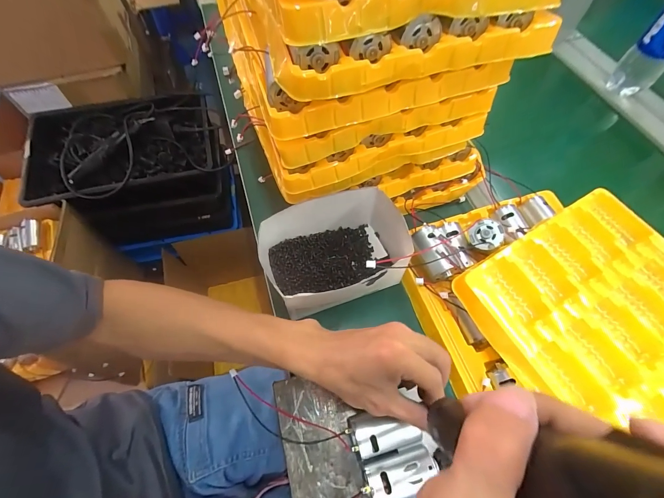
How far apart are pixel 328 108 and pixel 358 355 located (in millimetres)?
205

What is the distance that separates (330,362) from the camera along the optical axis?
0.256 meters

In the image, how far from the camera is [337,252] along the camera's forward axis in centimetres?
39.0

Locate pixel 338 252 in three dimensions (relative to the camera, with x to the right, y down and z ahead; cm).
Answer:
(0.7, 0.4, 39.0)

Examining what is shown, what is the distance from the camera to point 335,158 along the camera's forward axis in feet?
1.096

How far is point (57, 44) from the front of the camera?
0.685 metres

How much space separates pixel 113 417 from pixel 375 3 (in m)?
0.504

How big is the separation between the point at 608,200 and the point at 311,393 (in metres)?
0.408

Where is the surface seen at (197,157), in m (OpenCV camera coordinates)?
(-0.332, -0.225, 0.773)

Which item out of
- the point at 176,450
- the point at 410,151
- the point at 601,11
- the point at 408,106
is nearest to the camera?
the point at 408,106

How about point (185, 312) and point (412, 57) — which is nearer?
point (412, 57)

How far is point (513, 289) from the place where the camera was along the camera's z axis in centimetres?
32.6

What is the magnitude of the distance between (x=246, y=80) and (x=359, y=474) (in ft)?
1.392

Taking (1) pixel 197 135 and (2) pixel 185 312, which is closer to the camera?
(2) pixel 185 312

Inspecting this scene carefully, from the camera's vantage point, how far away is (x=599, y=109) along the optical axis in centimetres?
58.7

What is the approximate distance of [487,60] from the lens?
26.4 cm

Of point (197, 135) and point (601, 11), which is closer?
point (197, 135)

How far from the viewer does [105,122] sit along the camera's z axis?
803mm

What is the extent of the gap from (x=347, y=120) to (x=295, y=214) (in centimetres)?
11.9

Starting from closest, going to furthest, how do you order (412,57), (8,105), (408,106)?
(412,57), (408,106), (8,105)

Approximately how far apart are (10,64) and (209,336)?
84.3 cm

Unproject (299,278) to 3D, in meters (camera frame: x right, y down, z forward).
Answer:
(-0.037, 0.033, 0.356)

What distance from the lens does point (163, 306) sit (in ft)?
0.964
